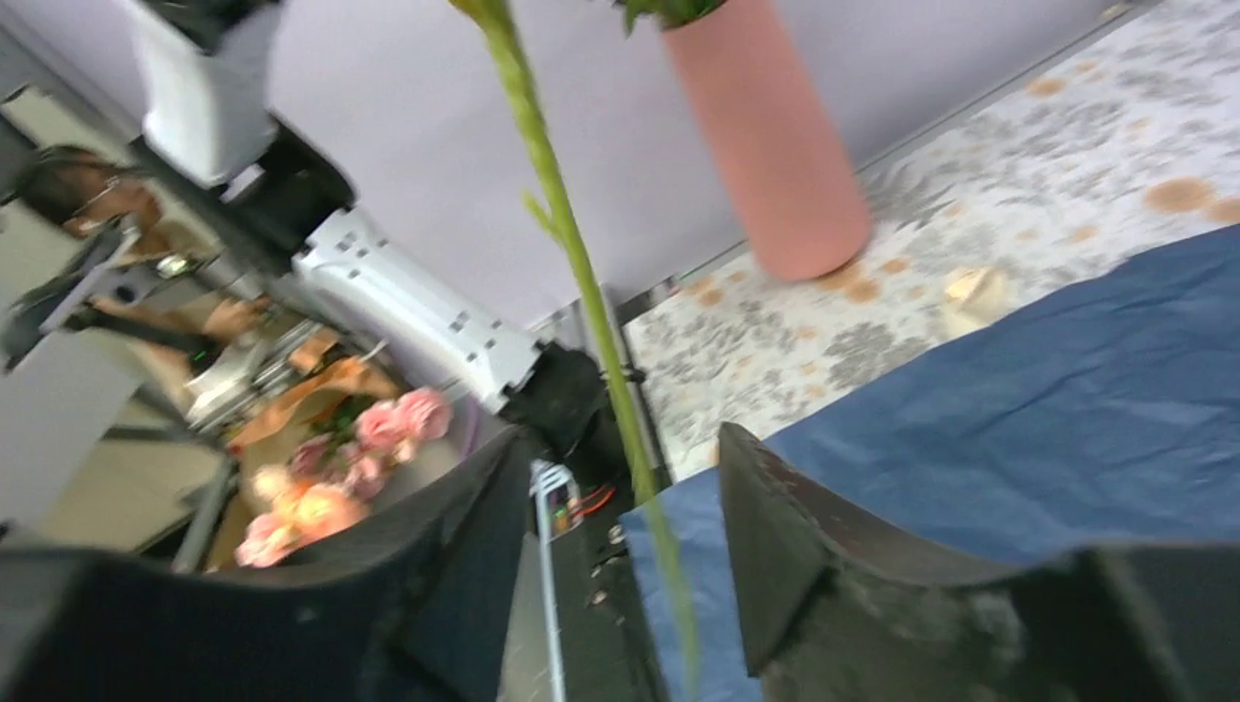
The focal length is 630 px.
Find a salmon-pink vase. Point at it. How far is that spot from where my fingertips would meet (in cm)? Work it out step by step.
Where the fingertips would meet: pixel (622, 435), depth ≈ 14.9 cm
Salmon-pink vase: pixel (768, 130), depth ≈ 54.6 cm
Forward = object depth - fingertip depth = 54.6 - 14.9 = 39.7 cm
Right of the fingertips ≈ 12.4 cm
Down from the fingertips ≈ -21.5 cm
Straight-line distance = √(forward² + right² + down²) = √(39.7² + 12.4² + (-21.5)²) = 46.8 cm
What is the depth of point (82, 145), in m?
0.639
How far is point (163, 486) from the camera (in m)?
2.522
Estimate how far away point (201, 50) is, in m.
0.311
